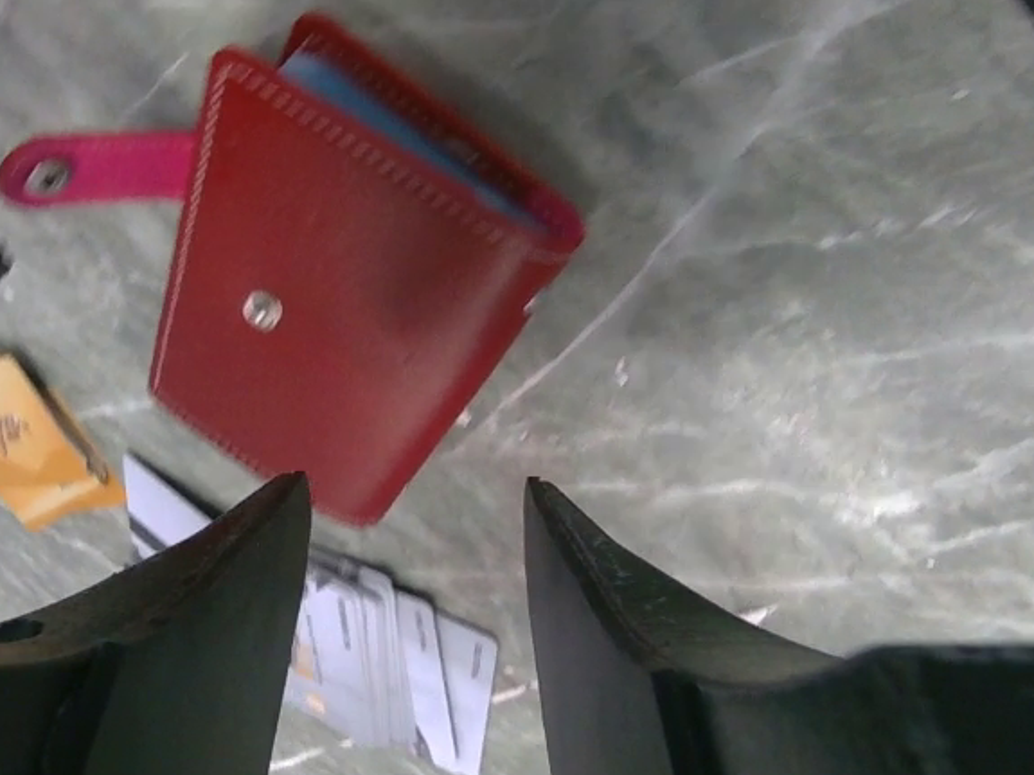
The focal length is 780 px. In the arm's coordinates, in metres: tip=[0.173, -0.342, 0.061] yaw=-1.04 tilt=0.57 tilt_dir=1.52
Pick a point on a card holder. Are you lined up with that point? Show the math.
Card holder: pixel (367, 259)
Where the gripper would land: (519, 379)
Offset right in the image: about -0.027 m
Offset up in the image: about 0.032 m
Image right, in the arm's axes = (cos(yaw), sin(yaw)) = (cos(-1.04), sin(-1.04)) = (0.506, -0.862)
Image up, in the arm's axes = (-sin(yaw), cos(yaw)) = (0.862, 0.506)
Move = offset right * image right + offset up * image up = -0.027 * (0.506, -0.862) + 0.032 * (0.862, 0.506) = (0.014, 0.039) m
Goal = tip + move = (0.173, -0.342) + (0.014, 0.039) = (0.187, -0.303) m
Distance to move = sqrt(0.014^2 + 0.039^2) = 0.041 m
Lined up (within 0.02 m)? 0.041 >= 0.02, so no
